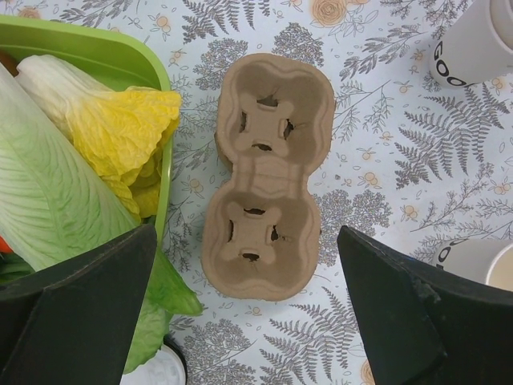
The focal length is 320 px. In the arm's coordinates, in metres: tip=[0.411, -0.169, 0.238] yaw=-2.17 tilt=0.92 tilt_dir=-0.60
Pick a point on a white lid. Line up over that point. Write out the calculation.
White lid: at (164, 369)
Spot straight below the gripper: (248, 220)
Gap right in the picture ≈ -0.091 m
Gap up in the picture ≈ -0.165 m
Picture right, in the arm's axes = (cos(yaw), sin(yaw)) = (cos(-2.17), sin(-2.17)) = (-0.564, -0.826)
Picture up, in the arm's axes = (-sin(yaw), cos(yaw)) = (0.826, -0.564)
Move = gap right × picture right + gap up × picture up = -0.091 × (-0.564, -0.826) + (-0.165) × (0.826, -0.564) = (-0.085, 0.168) m
Goal = tip + move = (0.411, -0.169) + (-0.085, 0.168) = (0.326, -0.001) m
Distance to move = √((-0.085)² + 0.168²) = 0.188 m
Lined up already (within 0.02 m)? 0.188 ≥ 0.02, so no
